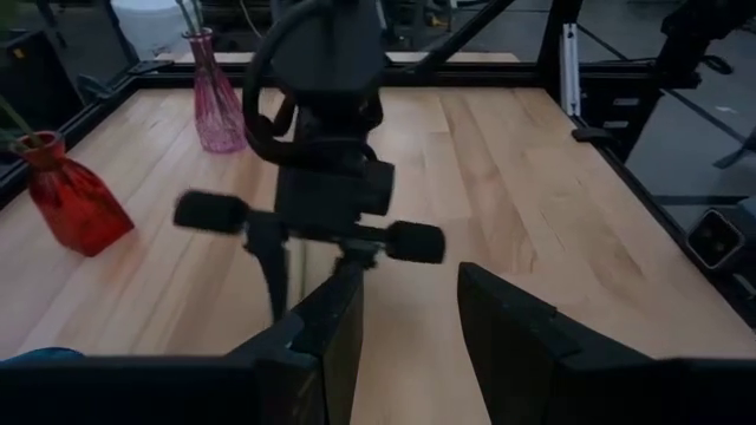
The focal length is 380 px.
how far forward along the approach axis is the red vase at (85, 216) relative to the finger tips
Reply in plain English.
Estimated 9.5 inches.
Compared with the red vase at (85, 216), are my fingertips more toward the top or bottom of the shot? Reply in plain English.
The fingertips are closer to the bottom edge than the red vase at (85, 216).
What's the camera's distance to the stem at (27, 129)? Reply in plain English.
12.7 inches or so.
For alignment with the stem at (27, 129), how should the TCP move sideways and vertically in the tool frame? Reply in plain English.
Shift 12.3 inches to the left and 0.6 inches up.
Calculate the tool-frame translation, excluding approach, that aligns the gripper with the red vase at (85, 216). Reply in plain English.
The sideways and vertical offset from the gripper's axis to the red vase at (85, 216) is 11.5 inches to the left and 2.7 inches down.
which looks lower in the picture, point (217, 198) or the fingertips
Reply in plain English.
The fingertips are lower in the picture.
